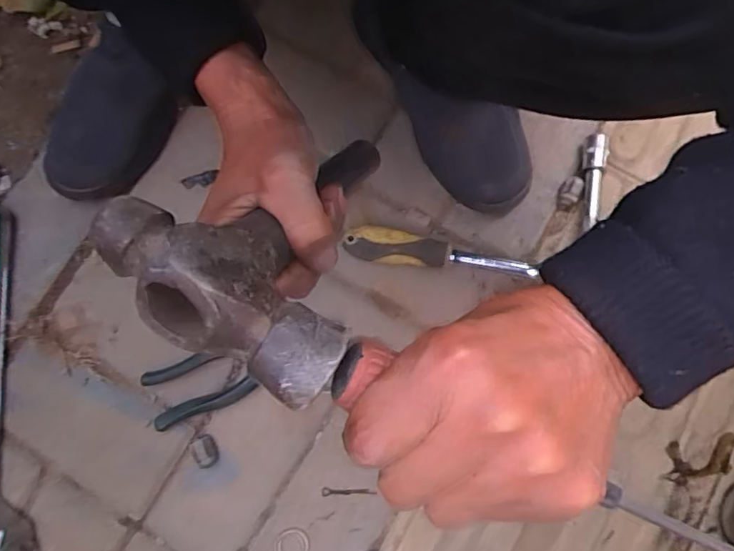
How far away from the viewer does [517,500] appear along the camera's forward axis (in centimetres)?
19.1

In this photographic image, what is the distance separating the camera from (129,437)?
1.659 feet

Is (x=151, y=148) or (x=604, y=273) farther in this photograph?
(x=151, y=148)

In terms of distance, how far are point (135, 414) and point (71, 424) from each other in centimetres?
6.2

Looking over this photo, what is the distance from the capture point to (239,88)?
29.8 cm

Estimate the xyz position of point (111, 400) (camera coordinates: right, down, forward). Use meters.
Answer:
(-0.251, 0.123, 0.515)

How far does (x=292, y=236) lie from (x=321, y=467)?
1.092 ft

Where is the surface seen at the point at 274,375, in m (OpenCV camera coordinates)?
(-0.035, 0.037, 0.200)

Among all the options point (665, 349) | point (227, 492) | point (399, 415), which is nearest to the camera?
point (399, 415)

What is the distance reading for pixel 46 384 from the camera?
51.4 cm

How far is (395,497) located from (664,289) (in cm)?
12.6

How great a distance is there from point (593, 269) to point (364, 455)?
0.12 meters

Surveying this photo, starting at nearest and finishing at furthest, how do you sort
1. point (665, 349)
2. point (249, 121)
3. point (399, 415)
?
point (399, 415)
point (665, 349)
point (249, 121)

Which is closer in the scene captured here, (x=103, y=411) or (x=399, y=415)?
(x=399, y=415)

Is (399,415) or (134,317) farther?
(134,317)

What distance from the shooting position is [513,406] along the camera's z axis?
0.18m

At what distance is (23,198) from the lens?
0.56 meters

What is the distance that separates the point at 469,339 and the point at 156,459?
42.2 centimetres

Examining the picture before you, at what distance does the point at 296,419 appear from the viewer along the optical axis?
522 millimetres

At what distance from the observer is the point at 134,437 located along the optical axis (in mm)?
506

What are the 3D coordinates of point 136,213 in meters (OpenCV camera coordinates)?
(-0.089, -0.024, 0.204)

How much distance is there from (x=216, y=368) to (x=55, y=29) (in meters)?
0.45

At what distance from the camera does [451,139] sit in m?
0.54
